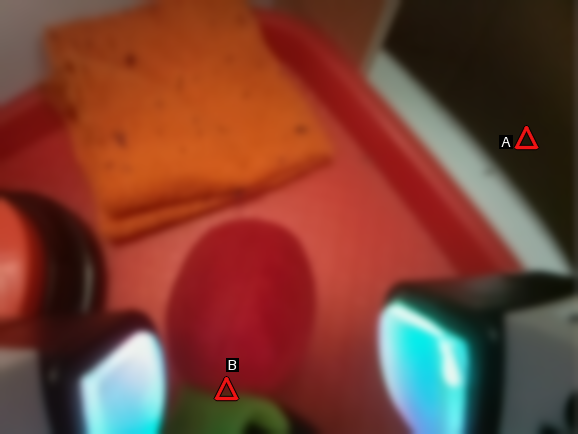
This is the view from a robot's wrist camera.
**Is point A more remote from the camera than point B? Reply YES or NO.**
YES

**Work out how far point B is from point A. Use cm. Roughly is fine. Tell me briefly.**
roughly 20 cm

